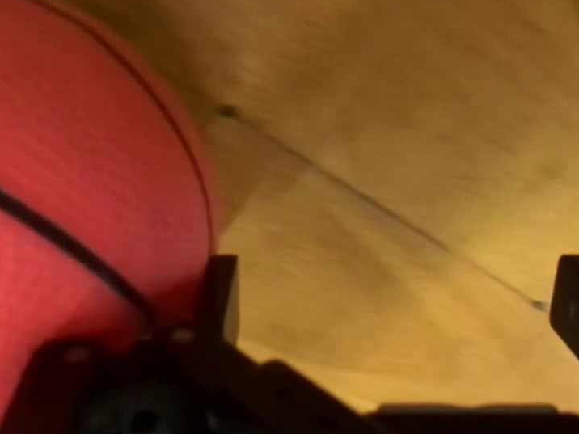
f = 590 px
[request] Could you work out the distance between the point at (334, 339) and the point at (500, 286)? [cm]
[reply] about 6.9cm
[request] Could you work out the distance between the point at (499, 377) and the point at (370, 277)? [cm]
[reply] about 8.0cm
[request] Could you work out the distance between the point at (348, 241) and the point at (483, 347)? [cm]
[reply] about 8.0cm
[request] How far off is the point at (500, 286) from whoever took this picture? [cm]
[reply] about 23.4cm
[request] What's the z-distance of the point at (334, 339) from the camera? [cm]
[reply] about 23.9cm
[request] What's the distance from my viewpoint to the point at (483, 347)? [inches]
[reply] about 9.8in
